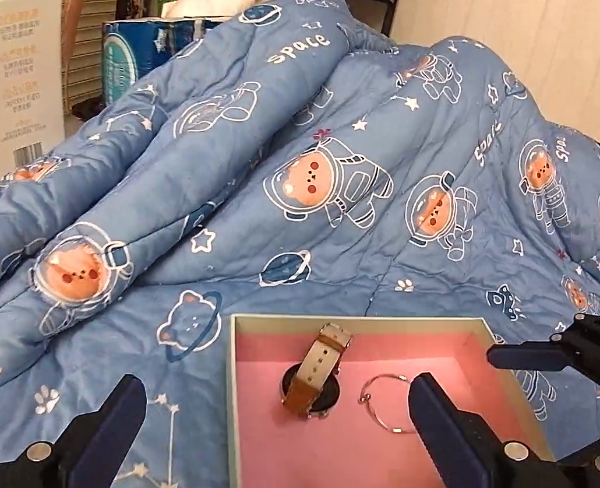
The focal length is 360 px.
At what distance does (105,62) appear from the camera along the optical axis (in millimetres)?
427

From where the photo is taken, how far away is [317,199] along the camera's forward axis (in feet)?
0.977

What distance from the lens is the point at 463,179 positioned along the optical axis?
35.7 cm

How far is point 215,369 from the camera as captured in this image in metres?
0.224

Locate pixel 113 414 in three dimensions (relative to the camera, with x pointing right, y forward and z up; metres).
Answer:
(-0.049, 0.077, -0.044)

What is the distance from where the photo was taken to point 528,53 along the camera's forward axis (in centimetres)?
96.3

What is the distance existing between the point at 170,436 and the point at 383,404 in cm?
14.6

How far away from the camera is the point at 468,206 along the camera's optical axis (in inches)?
14.37

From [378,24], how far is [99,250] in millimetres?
1309

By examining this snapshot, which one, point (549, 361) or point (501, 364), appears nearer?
point (549, 361)

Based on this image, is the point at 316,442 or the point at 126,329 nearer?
the point at 316,442

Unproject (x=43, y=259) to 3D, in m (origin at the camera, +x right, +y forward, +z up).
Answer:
(-0.173, 0.198, -0.006)

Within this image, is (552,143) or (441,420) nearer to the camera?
(441,420)

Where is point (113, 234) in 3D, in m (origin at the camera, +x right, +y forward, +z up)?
(-0.128, 0.224, 0.009)

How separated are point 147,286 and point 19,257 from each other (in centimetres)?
10.6

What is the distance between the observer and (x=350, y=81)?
0.357 metres

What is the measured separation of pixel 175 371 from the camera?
0.700 ft

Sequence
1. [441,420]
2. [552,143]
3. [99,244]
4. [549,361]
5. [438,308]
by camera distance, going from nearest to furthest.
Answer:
[441,420] < [549,361] < [99,244] < [438,308] < [552,143]

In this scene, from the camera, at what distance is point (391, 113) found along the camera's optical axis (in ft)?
0.996

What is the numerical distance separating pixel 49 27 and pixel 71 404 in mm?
413

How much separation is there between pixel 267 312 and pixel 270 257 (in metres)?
0.052

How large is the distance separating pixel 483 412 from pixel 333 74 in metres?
0.354

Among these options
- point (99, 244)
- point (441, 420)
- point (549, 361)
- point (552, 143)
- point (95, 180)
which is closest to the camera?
point (441, 420)
